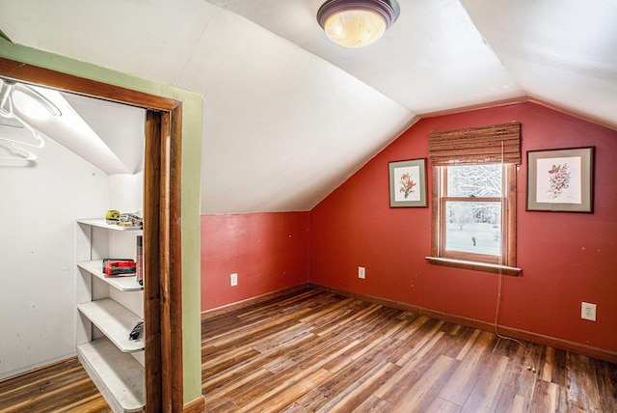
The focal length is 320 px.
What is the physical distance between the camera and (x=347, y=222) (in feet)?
13.0

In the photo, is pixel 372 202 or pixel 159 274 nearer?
pixel 159 274

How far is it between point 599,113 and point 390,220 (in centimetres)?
195

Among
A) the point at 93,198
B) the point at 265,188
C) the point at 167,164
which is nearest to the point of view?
the point at 167,164

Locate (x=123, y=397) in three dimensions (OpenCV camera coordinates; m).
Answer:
(-1.09, 1.12, 1.87)

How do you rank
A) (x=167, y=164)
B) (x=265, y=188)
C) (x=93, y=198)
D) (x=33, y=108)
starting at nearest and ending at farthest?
(x=167, y=164), (x=33, y=108), (x=93, y=198), (x=265, y=188)

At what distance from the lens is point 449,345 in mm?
2676

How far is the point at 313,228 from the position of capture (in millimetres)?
4363

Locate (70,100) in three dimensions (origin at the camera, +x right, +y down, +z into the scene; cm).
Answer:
(-130, -58, 174)

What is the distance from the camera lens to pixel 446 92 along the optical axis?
2539 millimetres

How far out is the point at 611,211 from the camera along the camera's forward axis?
241cm

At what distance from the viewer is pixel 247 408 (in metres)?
1.88

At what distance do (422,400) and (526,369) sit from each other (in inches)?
37.3

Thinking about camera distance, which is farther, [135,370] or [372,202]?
[372,202]

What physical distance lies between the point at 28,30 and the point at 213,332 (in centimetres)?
252

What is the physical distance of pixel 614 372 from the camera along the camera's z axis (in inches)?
88.9

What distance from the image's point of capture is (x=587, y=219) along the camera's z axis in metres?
2.50

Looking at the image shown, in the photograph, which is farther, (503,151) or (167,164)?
(503,151)

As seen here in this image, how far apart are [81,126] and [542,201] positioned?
355 centimetres

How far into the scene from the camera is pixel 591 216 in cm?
249

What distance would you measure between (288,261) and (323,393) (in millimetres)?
2201

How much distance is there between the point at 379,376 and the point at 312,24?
7.34ft

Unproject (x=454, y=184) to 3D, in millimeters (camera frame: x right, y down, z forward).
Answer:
(1479, -220, 3217)
